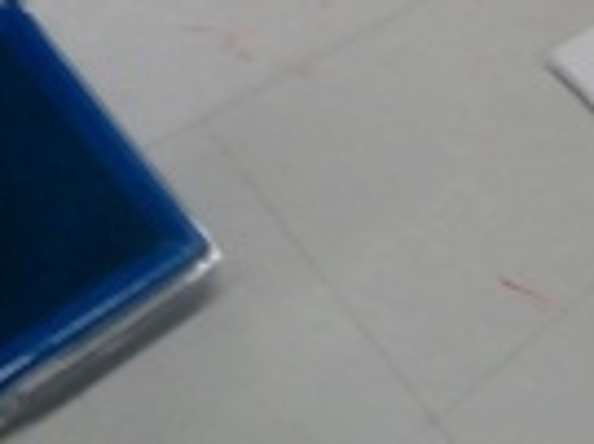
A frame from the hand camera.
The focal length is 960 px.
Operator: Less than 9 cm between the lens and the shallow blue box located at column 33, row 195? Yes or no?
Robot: no
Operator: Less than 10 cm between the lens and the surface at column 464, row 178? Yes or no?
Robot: no
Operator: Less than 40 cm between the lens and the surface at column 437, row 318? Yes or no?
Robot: yes
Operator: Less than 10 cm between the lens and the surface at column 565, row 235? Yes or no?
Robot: no
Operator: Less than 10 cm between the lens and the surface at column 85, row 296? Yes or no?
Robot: no
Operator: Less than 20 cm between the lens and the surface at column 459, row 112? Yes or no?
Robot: no
